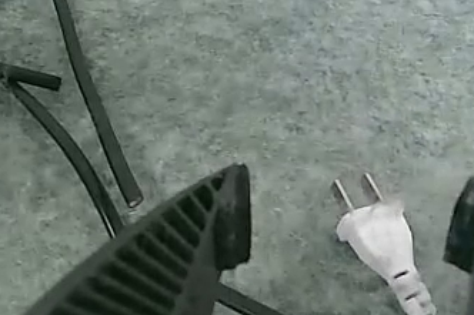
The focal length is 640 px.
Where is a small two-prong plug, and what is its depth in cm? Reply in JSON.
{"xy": [377, 230], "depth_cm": 20.0}
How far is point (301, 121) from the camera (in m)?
0.238
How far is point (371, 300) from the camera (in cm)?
19.7
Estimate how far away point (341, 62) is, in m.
0.260
